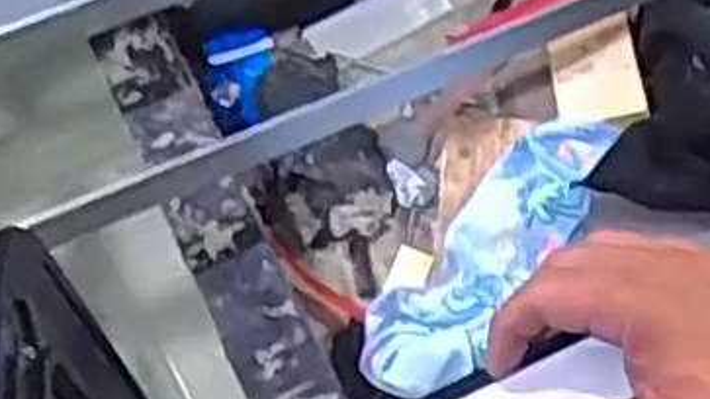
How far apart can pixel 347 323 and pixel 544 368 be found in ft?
0.656

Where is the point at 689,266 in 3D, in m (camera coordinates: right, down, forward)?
(0.133, 0.027, 0.505)

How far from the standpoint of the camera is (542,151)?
2.426 feet

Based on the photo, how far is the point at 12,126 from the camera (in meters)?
1.786

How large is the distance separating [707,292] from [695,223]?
8.66 inches

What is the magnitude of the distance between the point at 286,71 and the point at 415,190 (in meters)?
0.101

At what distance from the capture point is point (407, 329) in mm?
667

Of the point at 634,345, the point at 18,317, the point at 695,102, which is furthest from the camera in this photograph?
the point at 695,102

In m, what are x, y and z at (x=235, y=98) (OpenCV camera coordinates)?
(-0.072, -0.061, 0.803)

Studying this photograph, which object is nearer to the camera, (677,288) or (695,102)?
(677,288)

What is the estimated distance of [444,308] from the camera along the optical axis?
2.185 ft

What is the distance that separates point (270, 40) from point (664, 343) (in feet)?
1.361

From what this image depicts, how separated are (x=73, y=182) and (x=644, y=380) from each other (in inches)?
57.25

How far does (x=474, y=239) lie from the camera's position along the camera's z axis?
0.713m

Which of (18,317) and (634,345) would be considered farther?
(634,345)

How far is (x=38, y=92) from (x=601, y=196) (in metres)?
1.208

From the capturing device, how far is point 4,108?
177.1cm

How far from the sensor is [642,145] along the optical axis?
2.308 ft

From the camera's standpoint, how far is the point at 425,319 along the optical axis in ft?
2.184

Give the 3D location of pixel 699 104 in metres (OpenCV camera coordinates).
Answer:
(0.194, -0.054, 0.718)

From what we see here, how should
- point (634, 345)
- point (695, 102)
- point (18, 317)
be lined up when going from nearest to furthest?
1. point (18, 317)
2. point (634, 345)
3. point (695, 102)

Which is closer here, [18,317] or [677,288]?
[18,317]

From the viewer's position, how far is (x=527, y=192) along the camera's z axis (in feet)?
2.374
